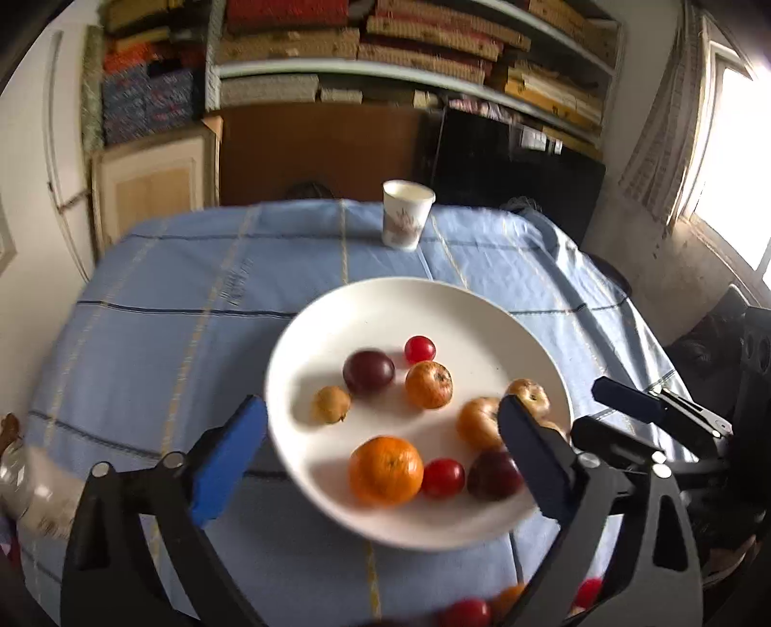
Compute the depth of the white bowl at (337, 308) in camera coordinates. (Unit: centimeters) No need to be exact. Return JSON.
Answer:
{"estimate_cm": 28}
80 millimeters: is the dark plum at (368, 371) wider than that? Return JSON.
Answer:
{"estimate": false}
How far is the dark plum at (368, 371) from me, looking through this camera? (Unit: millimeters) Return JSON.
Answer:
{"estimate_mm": 221}
